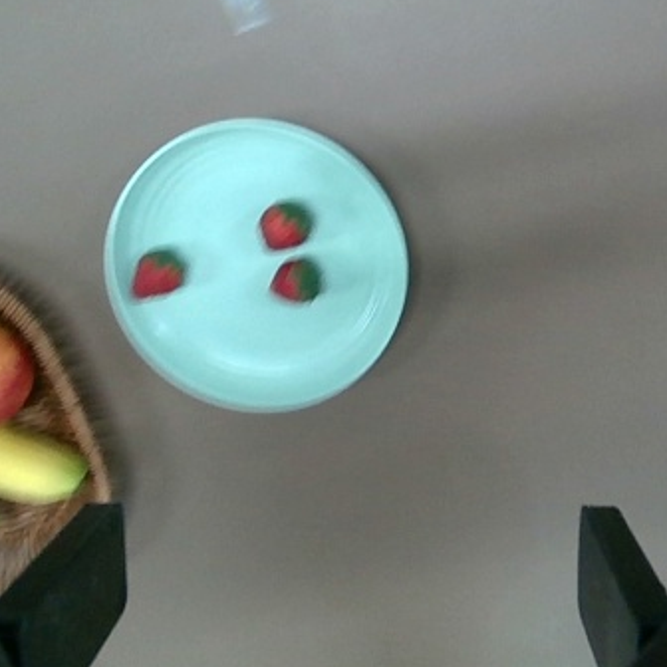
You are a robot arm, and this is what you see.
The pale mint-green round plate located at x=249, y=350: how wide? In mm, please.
199 mm.
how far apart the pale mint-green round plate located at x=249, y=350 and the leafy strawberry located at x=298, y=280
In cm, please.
7.4 cm.
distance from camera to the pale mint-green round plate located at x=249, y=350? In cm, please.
53.9 cm.
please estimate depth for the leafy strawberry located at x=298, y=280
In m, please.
0.503 m.
